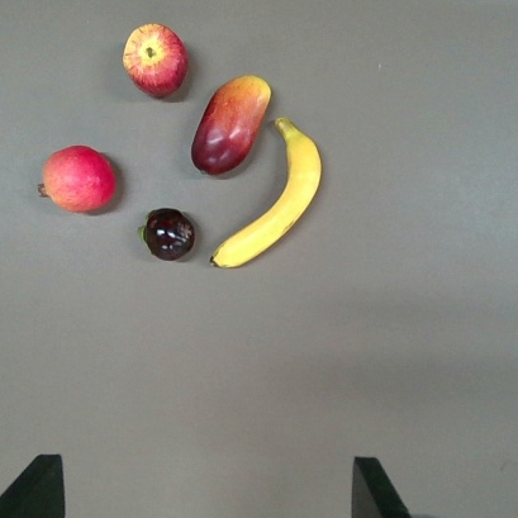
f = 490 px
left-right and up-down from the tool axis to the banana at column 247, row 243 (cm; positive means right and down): 2.0, -8.8
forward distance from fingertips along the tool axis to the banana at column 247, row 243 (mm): 417
